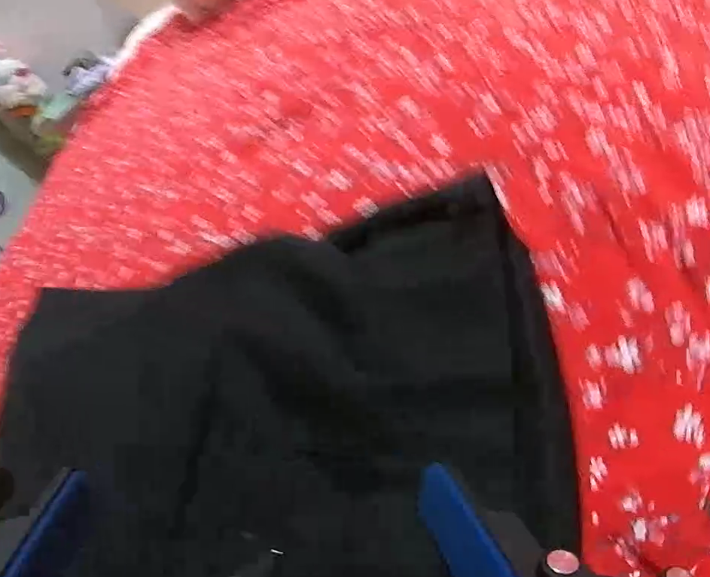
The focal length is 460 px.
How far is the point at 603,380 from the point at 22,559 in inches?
6.71

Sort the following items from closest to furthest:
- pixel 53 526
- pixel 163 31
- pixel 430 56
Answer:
pixel 53 526, pixel 430 56, pixel 163 31

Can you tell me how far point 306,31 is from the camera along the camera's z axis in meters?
0.508

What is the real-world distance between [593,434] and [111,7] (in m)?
1.976

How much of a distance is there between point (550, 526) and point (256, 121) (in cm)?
39.2

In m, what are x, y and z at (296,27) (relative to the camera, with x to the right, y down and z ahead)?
(-0.059, -0.341, 0.535)

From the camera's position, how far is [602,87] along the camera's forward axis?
223 millimetres

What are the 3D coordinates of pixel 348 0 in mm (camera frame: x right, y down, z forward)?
(12, -367, 512)

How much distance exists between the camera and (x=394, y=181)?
254 mm

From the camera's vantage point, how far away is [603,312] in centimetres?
15.7

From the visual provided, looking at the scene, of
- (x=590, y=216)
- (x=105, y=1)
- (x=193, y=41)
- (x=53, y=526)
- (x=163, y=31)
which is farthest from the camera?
(x=105, y=1)

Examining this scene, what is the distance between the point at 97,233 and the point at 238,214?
239 millimetres

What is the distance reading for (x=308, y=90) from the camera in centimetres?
39.2

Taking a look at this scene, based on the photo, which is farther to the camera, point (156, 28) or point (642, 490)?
point (156, 28)

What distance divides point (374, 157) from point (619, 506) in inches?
8.97

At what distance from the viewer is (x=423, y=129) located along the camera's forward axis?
0.888 feet

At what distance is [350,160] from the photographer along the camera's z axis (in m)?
0.286

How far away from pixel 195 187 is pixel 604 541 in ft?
1.261

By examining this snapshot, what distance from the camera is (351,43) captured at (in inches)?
16.42

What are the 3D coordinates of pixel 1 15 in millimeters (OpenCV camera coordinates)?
(-1375, -1242, 1282)

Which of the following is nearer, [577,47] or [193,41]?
[577,47]

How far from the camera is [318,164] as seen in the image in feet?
0.992

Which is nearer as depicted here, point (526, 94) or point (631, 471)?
point (631, 471)
